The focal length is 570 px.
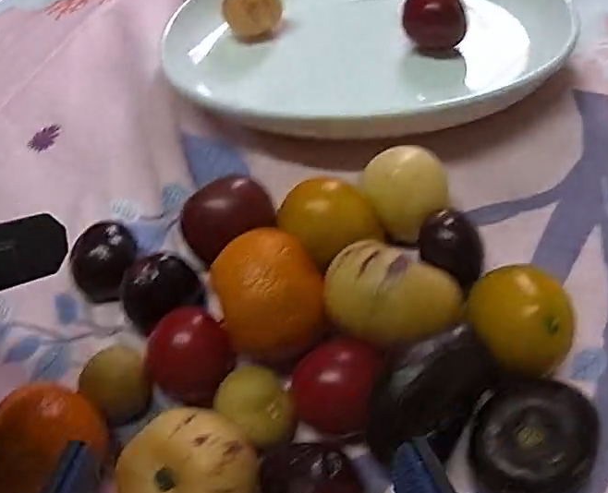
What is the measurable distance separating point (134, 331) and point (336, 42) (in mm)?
228

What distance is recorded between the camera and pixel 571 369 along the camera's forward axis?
0.18m

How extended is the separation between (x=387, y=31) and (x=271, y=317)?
243 mm

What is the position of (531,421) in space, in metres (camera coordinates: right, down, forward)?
(0.069, 0.051, 0.155)

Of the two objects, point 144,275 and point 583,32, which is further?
point 583,32

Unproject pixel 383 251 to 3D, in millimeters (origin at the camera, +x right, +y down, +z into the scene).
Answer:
(25, 1, 179)

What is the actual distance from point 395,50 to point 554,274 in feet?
0.60

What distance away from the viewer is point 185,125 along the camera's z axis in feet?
1.04

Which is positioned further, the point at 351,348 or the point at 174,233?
the point at 174,233

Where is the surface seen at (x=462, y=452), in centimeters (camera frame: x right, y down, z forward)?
(5.2, 6.5, 17.0)

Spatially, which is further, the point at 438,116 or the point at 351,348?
the point at 438,116

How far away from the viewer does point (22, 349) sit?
22.8cm

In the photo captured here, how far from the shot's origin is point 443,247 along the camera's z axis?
20.1 centimetres

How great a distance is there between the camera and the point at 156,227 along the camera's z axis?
262 mm

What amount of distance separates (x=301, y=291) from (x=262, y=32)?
0.23 m

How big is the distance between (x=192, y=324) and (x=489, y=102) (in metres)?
0.16

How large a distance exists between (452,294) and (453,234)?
3.1 centimetres

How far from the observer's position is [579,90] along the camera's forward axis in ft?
0.94

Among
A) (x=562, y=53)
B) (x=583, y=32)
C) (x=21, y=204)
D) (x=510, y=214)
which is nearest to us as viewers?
(x=510, y=214)

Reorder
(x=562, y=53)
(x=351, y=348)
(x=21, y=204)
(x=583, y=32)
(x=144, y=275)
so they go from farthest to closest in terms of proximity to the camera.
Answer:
(x=583, y=32) > (x=21, y=204) > (x=562, y=53) > (x=144, y=275) > (x=351, y=348)

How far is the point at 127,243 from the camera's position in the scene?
0.23 m

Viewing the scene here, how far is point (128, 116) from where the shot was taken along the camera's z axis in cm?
33.9

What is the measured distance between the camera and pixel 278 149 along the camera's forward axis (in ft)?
0.95
